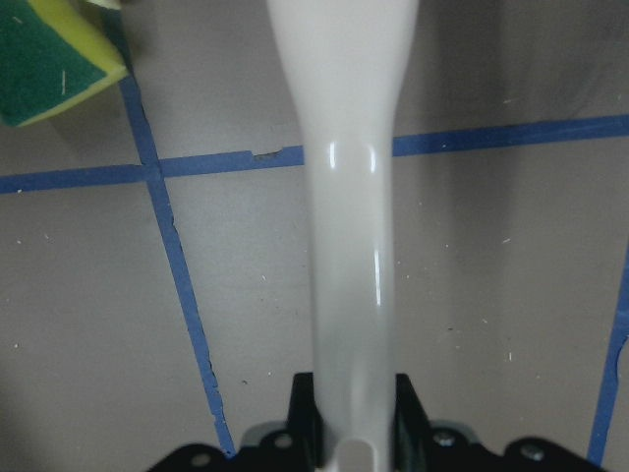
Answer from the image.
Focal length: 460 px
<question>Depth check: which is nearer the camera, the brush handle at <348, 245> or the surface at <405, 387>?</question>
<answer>The brush handle at <348, 245></answer>
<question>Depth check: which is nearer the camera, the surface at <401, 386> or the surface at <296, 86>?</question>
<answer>The surface at <296, 86></answer>
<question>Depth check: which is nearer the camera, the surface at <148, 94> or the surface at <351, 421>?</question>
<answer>The surface at <351, 421></answer>
